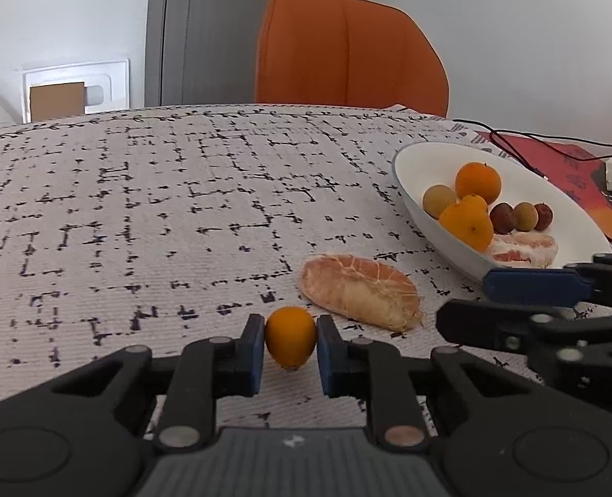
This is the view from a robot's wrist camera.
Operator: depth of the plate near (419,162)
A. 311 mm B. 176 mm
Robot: A. 311 mm
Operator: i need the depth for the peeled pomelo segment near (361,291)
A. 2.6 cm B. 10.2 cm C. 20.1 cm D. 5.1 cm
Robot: C. 20.1 cm
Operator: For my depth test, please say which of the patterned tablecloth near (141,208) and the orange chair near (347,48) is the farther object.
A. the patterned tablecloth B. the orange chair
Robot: B. the orange chair
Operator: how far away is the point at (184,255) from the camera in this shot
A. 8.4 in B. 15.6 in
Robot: A. 8.4 in
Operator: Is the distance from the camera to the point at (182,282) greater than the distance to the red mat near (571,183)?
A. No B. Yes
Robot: A. No
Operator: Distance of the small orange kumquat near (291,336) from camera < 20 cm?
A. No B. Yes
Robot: B. Yes
